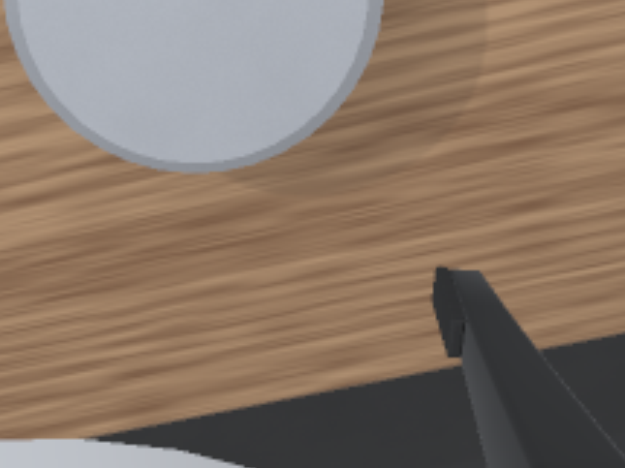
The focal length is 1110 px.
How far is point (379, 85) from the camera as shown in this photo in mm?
287

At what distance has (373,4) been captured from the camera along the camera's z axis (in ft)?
0.799

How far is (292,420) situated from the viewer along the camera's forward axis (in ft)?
2.279

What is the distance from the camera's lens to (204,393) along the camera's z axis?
321mm

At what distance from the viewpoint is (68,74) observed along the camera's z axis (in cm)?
24.4

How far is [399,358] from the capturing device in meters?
0.321

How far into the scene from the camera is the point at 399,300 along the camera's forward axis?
1.027 ft

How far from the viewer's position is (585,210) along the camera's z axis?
12.03 inches
